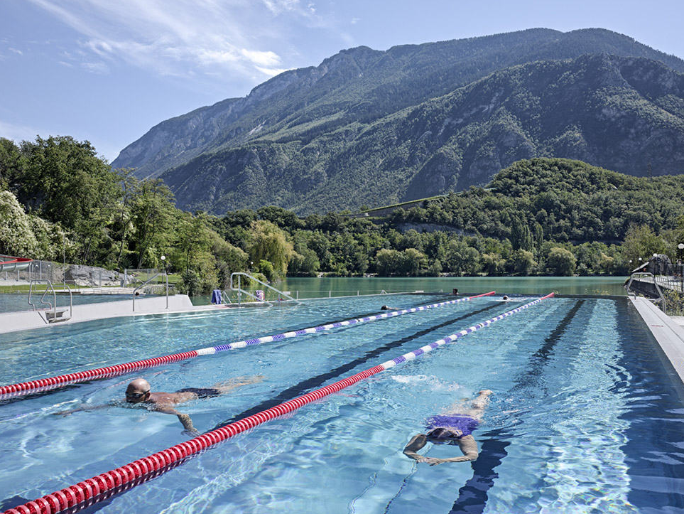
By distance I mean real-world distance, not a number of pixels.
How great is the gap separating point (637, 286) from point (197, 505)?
31502mm

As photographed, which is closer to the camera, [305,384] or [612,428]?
[612,428]

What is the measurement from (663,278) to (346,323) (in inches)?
963

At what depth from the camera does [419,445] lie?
4298mm

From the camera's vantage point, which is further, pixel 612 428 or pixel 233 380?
pixel 233 380

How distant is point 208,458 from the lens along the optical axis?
13.2 ft

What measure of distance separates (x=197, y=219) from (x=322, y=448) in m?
29.5

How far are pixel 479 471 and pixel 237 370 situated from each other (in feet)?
15.3

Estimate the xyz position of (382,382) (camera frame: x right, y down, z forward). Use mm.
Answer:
(571, 1767, 6864)

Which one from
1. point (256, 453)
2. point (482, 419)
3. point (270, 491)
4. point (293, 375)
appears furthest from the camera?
point (293, 375)

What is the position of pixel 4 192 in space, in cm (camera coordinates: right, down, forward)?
(-1956, -374, 2830)

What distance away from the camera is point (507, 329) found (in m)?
12.2

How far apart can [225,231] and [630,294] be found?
4892 centimetres

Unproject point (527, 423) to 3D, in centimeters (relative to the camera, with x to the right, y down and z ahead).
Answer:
(191, 172, 502)

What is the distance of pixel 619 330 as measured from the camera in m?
11.7

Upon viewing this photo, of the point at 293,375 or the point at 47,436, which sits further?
the point at 293,375

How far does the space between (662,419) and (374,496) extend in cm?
328

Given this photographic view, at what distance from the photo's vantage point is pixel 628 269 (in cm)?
6778

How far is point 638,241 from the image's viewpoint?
189 feet

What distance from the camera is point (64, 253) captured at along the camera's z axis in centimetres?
2966

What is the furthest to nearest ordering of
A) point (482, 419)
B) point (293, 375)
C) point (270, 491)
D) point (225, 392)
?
point (293, 375)
point (225, 392)
point (482, 419)
point (270, 491)

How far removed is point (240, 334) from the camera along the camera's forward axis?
11.2 meters

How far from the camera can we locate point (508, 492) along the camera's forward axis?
11.3 feet
